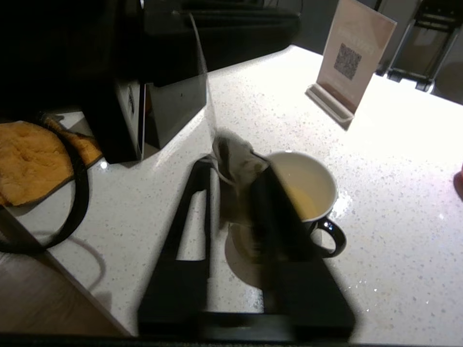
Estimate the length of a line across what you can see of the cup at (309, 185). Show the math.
Physical size ≈ 11.5 cm
Edges: (290, 150), (344, 248)
Apparent size = √((344 − 290)² + (248 − 150)²) = 112 px
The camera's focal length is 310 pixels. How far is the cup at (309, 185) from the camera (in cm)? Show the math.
Distance from the camera = focal length × physical size ÷ apparent size = 310 × 11.5 ÷ 112 = 31.8 cm
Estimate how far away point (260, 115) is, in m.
0.53
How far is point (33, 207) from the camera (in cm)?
43.9
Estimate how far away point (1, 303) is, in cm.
117.6
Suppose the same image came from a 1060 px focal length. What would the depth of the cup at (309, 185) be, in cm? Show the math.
Distance from the camera = focal length × physical size ÷ apparent size = 1060 × 11.5 ÷ 112 = 108.8 cm
